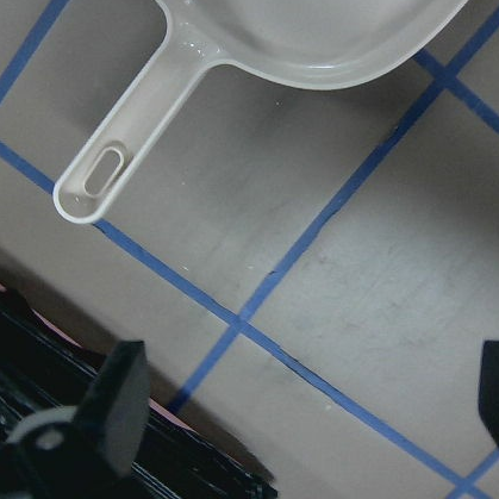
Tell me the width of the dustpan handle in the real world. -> 3.0 cm.
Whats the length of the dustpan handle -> 12.9 cm.
